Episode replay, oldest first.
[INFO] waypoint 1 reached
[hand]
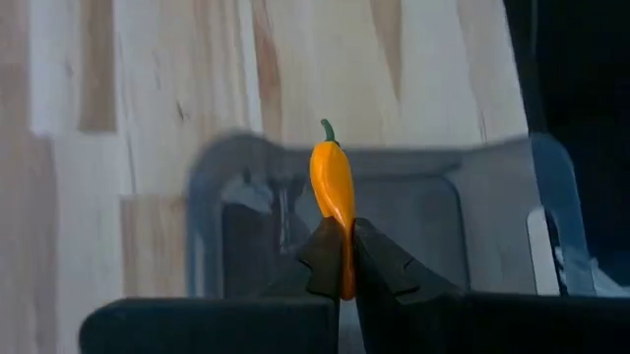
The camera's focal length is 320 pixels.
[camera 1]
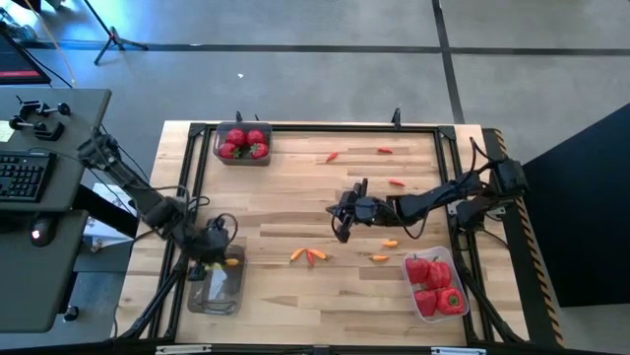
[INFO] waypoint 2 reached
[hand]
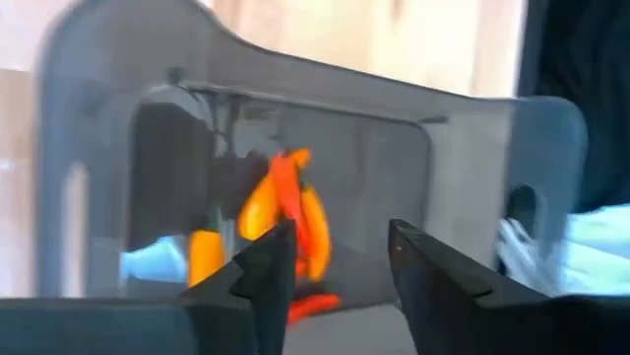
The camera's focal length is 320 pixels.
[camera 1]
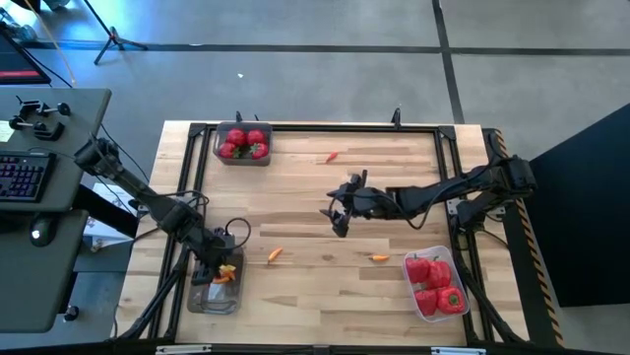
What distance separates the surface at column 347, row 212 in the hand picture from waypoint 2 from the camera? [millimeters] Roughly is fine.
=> The camera is 190 mm from the surface at column 347, row 212 in the hand picture from waypoint 2.
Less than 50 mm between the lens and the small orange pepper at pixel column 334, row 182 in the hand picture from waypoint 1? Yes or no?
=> no
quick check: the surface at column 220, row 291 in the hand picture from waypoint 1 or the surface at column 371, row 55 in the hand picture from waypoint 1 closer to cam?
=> The surface at column 220, row 291 in the hand picture from waypoint 1, I think.
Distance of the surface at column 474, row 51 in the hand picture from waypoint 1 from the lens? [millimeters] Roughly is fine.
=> 270 mm or so.
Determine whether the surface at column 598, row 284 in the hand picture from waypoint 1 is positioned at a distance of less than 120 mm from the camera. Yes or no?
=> no
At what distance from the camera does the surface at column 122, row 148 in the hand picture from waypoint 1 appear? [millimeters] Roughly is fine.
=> 191 mm from the camera.
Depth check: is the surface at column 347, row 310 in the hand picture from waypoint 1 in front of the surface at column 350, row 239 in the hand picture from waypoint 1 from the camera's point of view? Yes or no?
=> no
